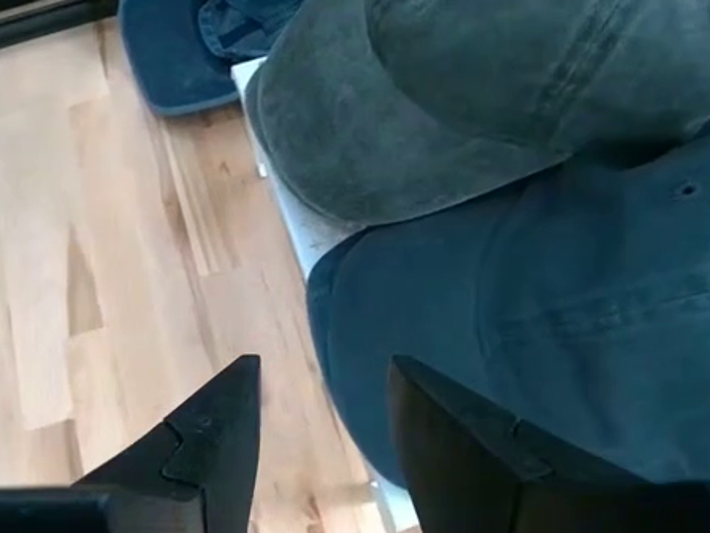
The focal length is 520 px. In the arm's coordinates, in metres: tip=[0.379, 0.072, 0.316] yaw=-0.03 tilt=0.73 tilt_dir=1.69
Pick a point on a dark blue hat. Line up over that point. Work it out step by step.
Dark blue hat: at (590, 286)
Going straight down, the gripper lands at: (345, 434)
Offset right in the image ≈ 0.092 m
Offset up in the image ≈ 0.045 m
Image right, in the arm's axes = (cos(yaw), sin(yaw)) = (cos(-0.03), sin(-0.03)) = (1.000, -0.030)
Image up, in the arm's axes = (-sin(yaw), cos(yaw)) = (0.030, 1.000)
Move = offset right · image right + offset up · image up = 0.092 · (1.000, -0.030) + 0.045 · (0.030, 1.000) = (0.093, 0.042) m
New position = tip + move = (0.379, 0.072) + (0.093, 0.042) = (0.472, 0.114) m
Distance to move = √(0.093² + 0.042²) = 0.102 m
Already lined up (within 0.02 m)? 0.102 ≥ 0.02, so no
